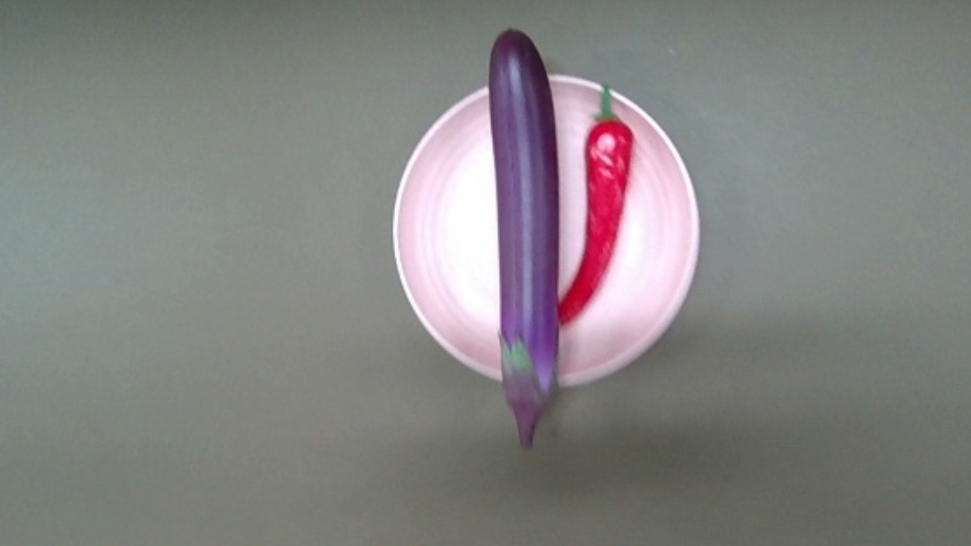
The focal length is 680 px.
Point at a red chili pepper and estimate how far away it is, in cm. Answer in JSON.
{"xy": [608, 149], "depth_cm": 41.9}
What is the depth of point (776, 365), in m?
0.445
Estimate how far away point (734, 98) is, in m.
0.430
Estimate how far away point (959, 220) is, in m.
0.415
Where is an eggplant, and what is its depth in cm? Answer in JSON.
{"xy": [523, 124], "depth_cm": 38.5}
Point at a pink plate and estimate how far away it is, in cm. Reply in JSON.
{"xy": [446, 246], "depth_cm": 46.2}
